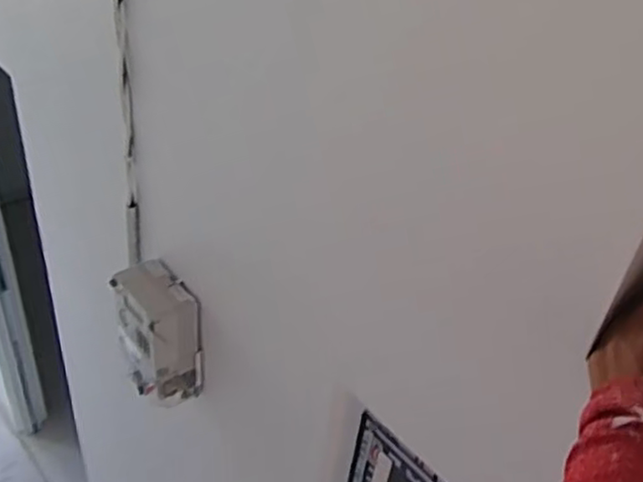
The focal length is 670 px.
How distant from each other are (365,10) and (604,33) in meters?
0.33

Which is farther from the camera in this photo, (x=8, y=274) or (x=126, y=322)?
(x=8, y=274)

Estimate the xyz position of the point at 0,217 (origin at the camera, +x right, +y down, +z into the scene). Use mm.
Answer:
(-1179, -88, 2466)

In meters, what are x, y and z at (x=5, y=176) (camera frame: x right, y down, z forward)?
(-1.159, -0.238, 2.462)

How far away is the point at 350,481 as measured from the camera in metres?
0.88

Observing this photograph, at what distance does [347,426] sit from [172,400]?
41.2cm

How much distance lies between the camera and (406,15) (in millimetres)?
893

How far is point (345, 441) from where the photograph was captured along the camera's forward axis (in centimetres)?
85.5

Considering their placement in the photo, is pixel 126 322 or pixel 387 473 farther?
pixel 126 322

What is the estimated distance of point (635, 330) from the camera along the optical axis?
477mm

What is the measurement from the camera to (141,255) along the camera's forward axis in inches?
45.56

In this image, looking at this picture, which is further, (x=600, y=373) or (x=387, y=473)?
(x=387, y=473)

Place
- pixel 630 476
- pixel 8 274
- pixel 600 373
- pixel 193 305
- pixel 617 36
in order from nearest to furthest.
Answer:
pixel 630 476 → pixel 600 373 → pixel 617 36 → pixel 193 305 → pixel 8 274

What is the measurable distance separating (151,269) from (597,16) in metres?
0.72

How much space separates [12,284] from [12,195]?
0.34m

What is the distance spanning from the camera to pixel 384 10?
2.942 feet

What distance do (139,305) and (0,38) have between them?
2.705 ft

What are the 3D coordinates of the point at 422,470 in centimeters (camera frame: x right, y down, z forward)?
(11.5, 26.3, 76.1)

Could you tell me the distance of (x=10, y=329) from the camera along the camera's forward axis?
2628 mm

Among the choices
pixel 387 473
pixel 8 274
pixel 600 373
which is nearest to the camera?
pixel 600 373

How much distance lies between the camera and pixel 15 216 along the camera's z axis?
253.7 centimetres

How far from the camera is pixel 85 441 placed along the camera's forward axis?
212.9 cm

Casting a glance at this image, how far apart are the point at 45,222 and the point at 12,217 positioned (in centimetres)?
99.0
